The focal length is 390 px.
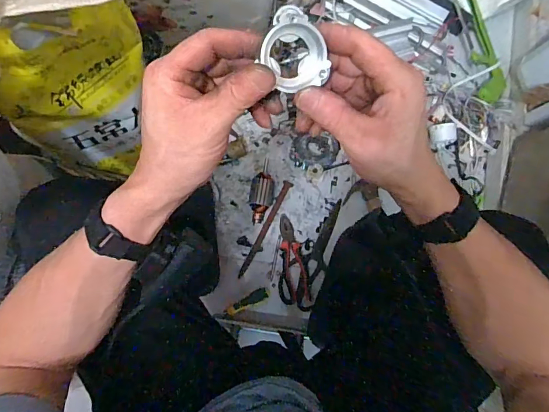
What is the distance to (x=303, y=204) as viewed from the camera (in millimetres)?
921

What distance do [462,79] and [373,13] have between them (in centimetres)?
27.0

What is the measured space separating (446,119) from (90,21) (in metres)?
0.77

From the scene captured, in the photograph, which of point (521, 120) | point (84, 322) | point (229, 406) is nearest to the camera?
point (84, 322)

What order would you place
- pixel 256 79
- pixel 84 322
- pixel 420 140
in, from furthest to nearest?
pixel 84 322
pixel 420 140
pixel 256 79

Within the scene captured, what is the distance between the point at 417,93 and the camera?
266mm

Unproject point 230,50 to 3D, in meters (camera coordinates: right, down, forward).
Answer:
(-0.029, -0.104, 0.262)

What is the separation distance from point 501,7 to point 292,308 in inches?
34.21

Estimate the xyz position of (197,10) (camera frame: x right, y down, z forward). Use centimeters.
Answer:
(-15.5, -39.2, 78.1)

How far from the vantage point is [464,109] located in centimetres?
92.4

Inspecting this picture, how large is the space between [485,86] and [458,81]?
62 mm

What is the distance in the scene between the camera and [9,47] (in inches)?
17.24

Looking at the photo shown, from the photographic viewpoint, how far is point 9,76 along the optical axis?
0.49m

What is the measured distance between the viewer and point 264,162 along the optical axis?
0.93 metres

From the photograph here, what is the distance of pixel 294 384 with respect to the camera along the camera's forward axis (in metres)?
0.47

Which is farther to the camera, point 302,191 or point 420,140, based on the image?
point 302,191

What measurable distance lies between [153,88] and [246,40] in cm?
7.0

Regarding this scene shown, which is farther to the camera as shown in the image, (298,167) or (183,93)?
(298,167)

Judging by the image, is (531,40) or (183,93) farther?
(531,40)

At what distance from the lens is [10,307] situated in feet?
1.12

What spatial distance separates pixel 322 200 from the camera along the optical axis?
3.026ft

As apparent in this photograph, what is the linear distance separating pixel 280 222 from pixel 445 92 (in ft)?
1.66

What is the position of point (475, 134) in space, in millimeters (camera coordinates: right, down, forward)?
(473, -167, 916)
